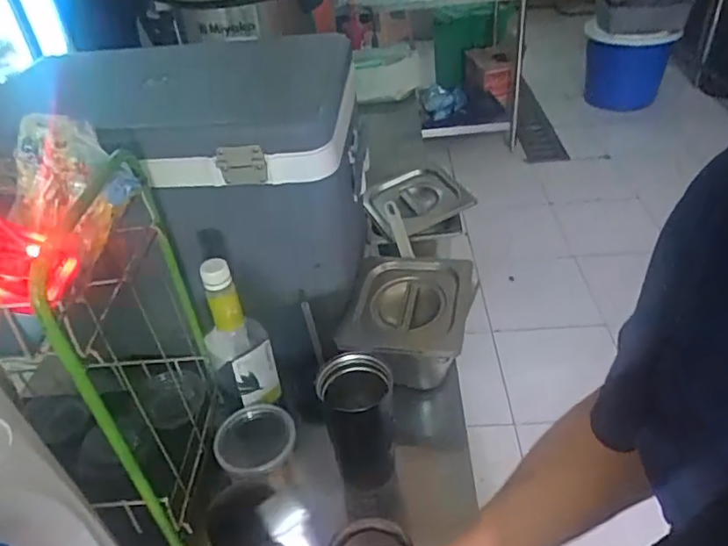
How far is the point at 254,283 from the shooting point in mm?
830

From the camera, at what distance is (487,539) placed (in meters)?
0.445

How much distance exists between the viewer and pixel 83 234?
1.837 ft

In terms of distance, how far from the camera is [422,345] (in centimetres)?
74.6

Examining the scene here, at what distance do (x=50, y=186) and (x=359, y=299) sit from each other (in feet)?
1.381

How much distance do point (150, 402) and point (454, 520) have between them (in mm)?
458

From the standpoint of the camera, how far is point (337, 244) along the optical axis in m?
0.844

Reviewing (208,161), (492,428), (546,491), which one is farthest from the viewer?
(492,428)

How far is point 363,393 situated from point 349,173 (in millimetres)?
299

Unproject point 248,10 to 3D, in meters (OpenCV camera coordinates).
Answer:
(-0.300, -0.684, 1.500)

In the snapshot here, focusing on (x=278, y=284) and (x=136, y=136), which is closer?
(x=136, y=136)

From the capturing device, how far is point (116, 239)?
23.66 inches

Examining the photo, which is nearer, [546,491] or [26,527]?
[26,527]

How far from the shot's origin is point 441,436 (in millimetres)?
850

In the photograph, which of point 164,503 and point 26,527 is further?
point 164,503

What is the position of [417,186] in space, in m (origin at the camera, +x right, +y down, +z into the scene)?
(0.099, -0.160, 1.064)

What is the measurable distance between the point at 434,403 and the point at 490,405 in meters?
1.311

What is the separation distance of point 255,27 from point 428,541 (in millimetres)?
1364

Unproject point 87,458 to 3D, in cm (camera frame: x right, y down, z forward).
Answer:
(-33.9, 22.7, 70.4)

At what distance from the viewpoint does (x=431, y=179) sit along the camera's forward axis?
1.052 metres

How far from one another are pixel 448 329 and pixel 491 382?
4.751ft

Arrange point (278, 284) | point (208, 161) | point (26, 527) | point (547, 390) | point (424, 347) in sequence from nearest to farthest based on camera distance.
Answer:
point (26, 527) < point (208, 161) < point (424, 347) < point (278, 284) < point (547, 390)

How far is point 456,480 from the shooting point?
2.769ft
